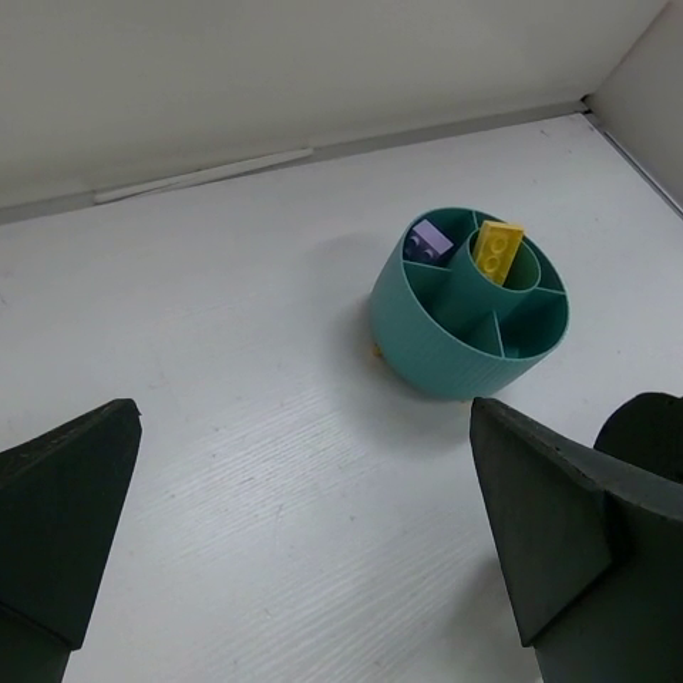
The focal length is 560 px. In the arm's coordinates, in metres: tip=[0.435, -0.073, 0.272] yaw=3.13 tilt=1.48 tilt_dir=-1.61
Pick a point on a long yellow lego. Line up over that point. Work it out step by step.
Long yellow lego: pixel (497, 245)
Spot straight below the gripper: (204, 589)
Gap right in the picture ~ 0.184 m
Gap up in the picture ~ 0.234 m
Picture right, in the arm's axes = (cos(yaw), sin(yaw)) = (cos(3.13), sin(3.13)) = (-1.000, 0.012)
Picture up, in the arm's axes = (-sin(yaw), cos(yaw)) = (-0.012, -1.000)
Move = gap right * picture right + gap up * picture up = 0.184 * (-1.000, 0.012) + 0.234 * (-0.012, -1.000) = (-0.187, -0.232) m
New position = tip + move = (0.435, -0.073) + (-0.187, -0.232) = (0.248, -0.305) m
Length of the move = sqrt((-0.187)**2 + (-0.232)**2) = 0.298 m
Lined up before the move (within 0.02 m)? 0.298 >= 0.02, so no
